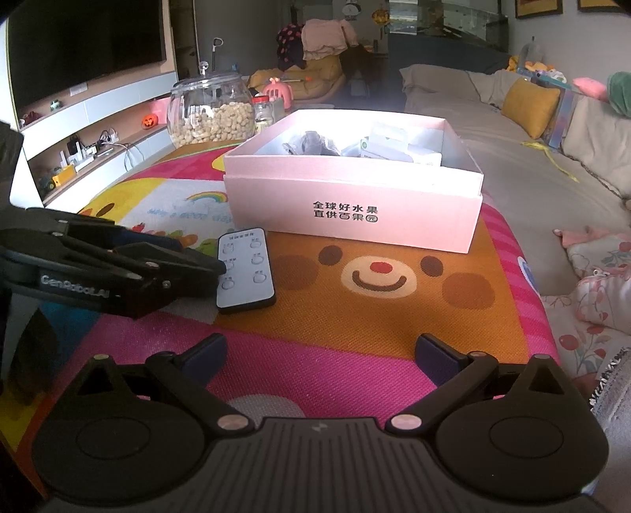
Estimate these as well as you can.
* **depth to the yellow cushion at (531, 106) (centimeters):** 89.6
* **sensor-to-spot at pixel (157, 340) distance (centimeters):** 16.3
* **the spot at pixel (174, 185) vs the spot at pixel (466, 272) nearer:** spot at pixel (466, 272)
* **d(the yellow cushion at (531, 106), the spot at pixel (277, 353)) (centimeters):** 141.7
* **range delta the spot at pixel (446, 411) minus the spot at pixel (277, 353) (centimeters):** -10.0
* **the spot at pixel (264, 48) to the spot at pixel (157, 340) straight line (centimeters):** 477.7
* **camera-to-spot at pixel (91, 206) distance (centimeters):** 32.2
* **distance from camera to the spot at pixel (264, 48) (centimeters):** 350.1
